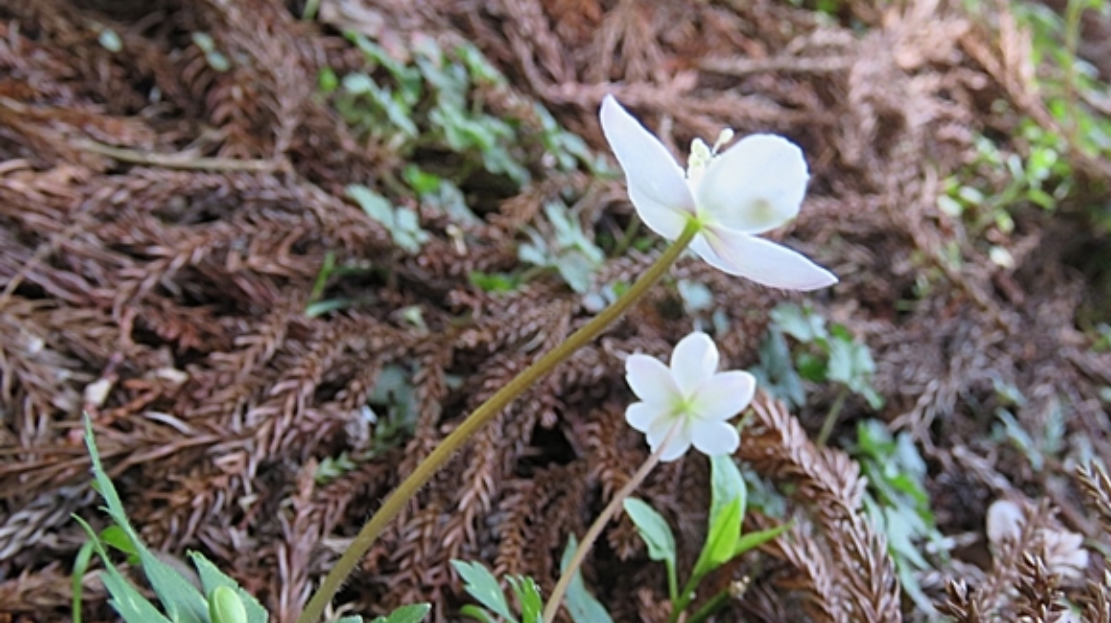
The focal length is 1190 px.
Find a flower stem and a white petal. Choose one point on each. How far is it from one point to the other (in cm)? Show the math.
Flower stem: pixel (444, 457), depth: about 10.7 cm
White petal: pixel (760, 261), depth: about 11.0 cm
Offset in the image plane: about 3.4 cm
Depth offset = 11.0 - 10.7 = 0.3 cm
Total distance = sqrt(offset in the image plane^2 + depth offset^2) = sqrt(3.4^2 + 0.3^2) = 3.4 cm
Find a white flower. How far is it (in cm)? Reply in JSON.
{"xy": [720, 198], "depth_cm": 10.9}
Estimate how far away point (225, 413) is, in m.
0.156
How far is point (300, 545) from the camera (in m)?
0.145
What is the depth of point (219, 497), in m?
0.148
